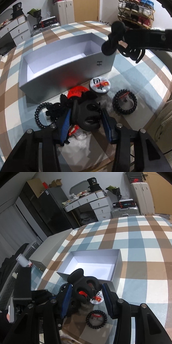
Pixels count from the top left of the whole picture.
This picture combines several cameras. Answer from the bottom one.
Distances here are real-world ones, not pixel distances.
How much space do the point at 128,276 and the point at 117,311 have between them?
0.161 metres

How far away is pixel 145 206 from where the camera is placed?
86.5 centimetres

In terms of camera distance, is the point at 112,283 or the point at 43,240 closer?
the point at 112,283

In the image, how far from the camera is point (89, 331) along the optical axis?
135mm

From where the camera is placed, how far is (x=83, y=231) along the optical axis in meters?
0.564

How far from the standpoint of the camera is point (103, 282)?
0.161 m

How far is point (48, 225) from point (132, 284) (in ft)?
8.594

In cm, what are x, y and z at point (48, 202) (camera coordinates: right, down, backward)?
(-90.3, -137.7, -148.2)

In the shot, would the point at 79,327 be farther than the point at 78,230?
No

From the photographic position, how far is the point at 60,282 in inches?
11.90

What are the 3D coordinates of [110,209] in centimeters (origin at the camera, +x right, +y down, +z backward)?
(44.1, -90.6, -126.7)

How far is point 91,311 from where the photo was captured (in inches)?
6.58

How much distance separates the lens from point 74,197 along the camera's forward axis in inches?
52.40

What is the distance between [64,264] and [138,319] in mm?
261

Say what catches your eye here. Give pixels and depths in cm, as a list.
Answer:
- box [91, 263]: 29.5 cm

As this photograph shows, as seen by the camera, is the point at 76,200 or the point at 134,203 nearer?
the point at 134,203

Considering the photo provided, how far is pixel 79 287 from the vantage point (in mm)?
112

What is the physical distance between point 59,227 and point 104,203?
141.0 centimetres
